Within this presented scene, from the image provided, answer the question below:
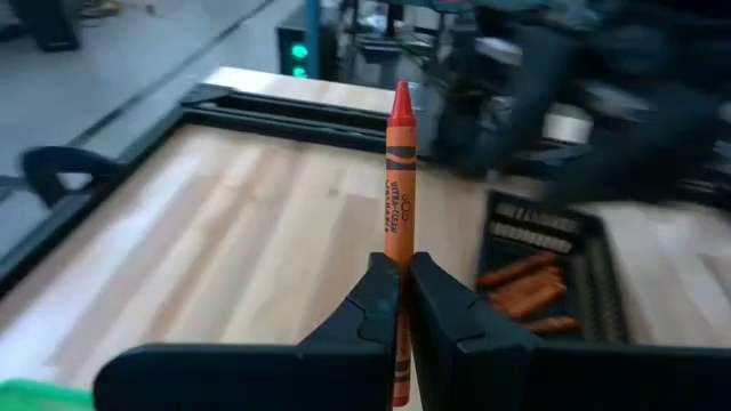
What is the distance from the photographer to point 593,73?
0.594 ft

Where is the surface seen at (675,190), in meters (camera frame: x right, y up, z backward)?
(0.134, 0.008, -0.160)

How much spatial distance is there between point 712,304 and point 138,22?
13.091 feet

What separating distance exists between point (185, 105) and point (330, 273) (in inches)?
13.23

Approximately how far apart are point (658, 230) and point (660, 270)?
0.217ft

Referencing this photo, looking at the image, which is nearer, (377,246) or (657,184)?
(657,184)

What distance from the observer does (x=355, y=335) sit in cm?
6.1

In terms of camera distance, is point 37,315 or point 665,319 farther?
point 665,319

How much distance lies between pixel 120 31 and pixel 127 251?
352.5 centimetres

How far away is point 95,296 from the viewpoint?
12.07 inches

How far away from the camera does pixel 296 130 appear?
491 mm

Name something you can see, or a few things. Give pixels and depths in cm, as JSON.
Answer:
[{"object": "orange-red crayon", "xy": [398, 171], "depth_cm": 9.8}]

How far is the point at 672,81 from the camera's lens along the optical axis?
0.157 m

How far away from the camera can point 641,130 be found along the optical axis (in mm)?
143

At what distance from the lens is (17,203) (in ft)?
5.041

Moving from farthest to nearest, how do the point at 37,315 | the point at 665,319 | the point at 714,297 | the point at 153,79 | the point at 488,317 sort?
the point at 153,79 > the point at 714,297 > the point at 665,319 > the point at 37,315 > the point at 488,317

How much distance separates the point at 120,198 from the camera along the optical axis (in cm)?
39.1

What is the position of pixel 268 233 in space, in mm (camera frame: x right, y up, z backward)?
(-100, -25, -373)
